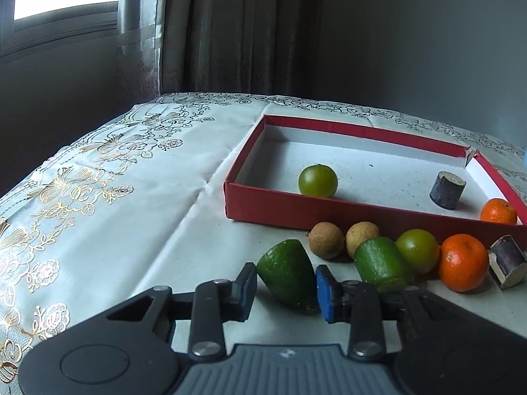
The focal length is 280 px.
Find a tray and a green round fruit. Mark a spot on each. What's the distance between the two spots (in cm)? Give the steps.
Tray: pixel (386, 170), depth ≈ 31.3 cm
Green round fruit: pixel (318, 180), depth ≈ 22.7 cm
Difference in the image plane ≈ 9.5 cm
Depth difference = 31.3 - 22.7 = 8.6 cm
Total distance = √(difference in the image plane² + depth difference²) = √(9.5² + 8.6²) = 12.8 cm
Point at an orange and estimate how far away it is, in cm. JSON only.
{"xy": [464, 263], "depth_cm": 15.7}
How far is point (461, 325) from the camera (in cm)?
6.1
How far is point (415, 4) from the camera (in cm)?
84.7
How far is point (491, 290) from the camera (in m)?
0.17
